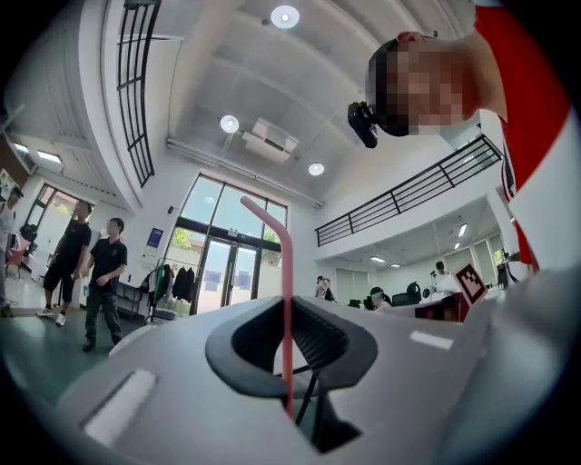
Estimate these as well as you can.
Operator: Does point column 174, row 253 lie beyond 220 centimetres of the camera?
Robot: yep
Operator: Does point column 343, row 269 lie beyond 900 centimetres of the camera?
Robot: nope
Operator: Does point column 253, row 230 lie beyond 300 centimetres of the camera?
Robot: yep
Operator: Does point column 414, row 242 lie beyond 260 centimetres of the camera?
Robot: yep
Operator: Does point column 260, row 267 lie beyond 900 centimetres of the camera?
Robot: nope
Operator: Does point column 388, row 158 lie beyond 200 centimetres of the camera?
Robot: yep
